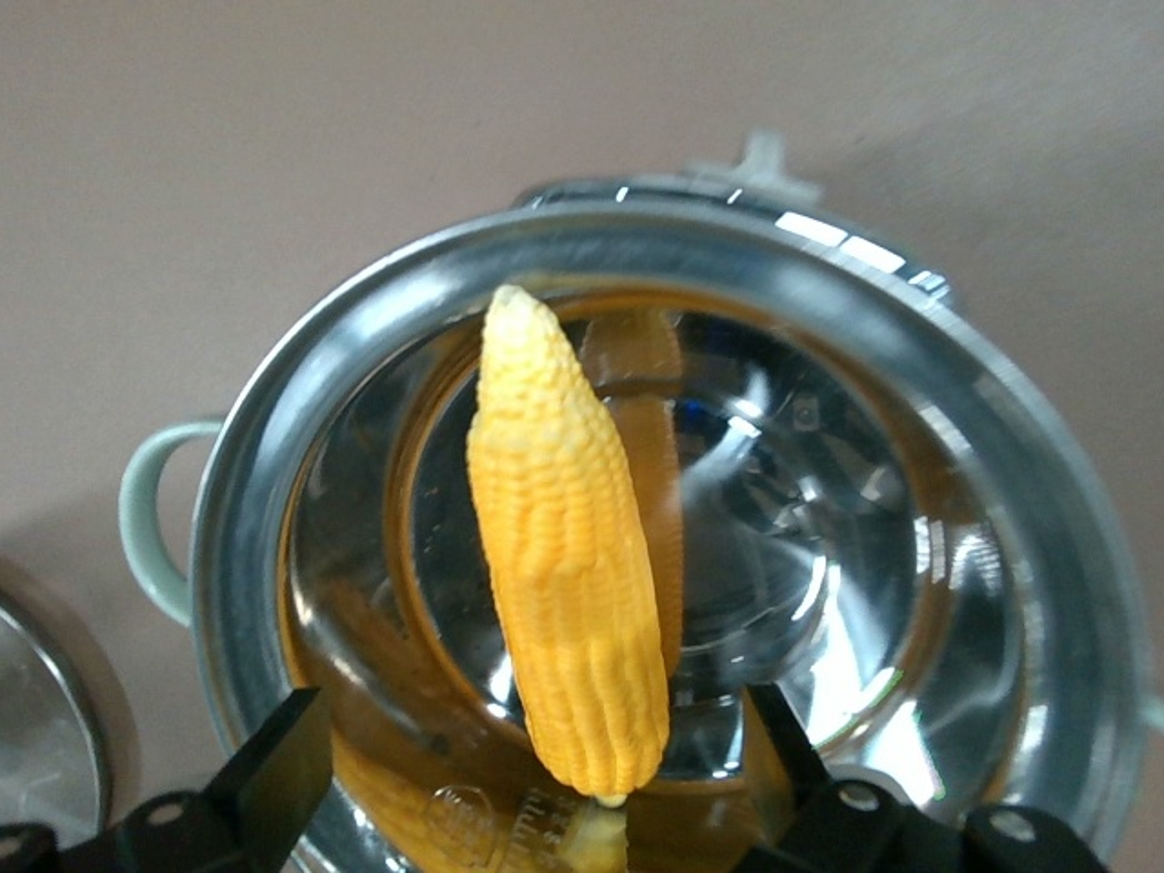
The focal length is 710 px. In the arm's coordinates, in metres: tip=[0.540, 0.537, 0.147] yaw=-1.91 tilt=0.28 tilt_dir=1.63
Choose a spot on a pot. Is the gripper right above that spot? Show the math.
Pot: pixel (906, 553)
Going straight down, the gripper lands at: (555, 667)
Gap right in the picture ≈ 0.091 m
Gap up in the picture ≈ 0.012 m
Picture right, in the arm's axes = (cos(yaw), sin(yaw)) = (cos(-1.91), sin(-1.91)) = (-0.333, -0.943)
Picture up, in the arm's axes = (-sin(yaw), cos(yaw)) = (0.943, -0.333)
Move = gap right × picture right + gap up × picture up = 0.091 × (-0.333, -0.943) + 0.012 × (0.943, -0.333) = (-0.019, -0.090) m
New position = tip + move = (0.540, 0.537) + (-0.019, -0.090) = (0.521, 0.447) m
Distance to move = √((-0.019)² + (-0.090)²) = 0.092 m
Lined up (within 0.02 m)? 0.092 ≥ 0.02, so no
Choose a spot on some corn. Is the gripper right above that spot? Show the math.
Corn: pixel (564, 541)
Going straight down, the gripper lands at: (555, 667)
Gap right in the picture ≈ 0.004 m
Gap up in the picture ≈ 0.036 m
Picture right, in the arm's axes = (cos(yaw), sin(yaw)) = (cos(-1.91), sin(-1.91)) = (-0.333, -0.943)
Picture up, in the arm's axes = (-sin(yaw), cos(yaw)) = (0.943, -0.333)
Move = gap right × picture right + gap up × picture up = 0.004 × (-0.333, -0.943) + 0.036 × (0.943, -0.333) = (0.033, -0.016) m
New position = tip + move = (0.540, 0.537) + (0.033, -0.016) = (0.573, 0.521) m
Distance to move = √(0.033² + (-0.016)²) = 0.037 m
Lined up (within 0.02 m)? 0.037 ≥ 0.02, so no
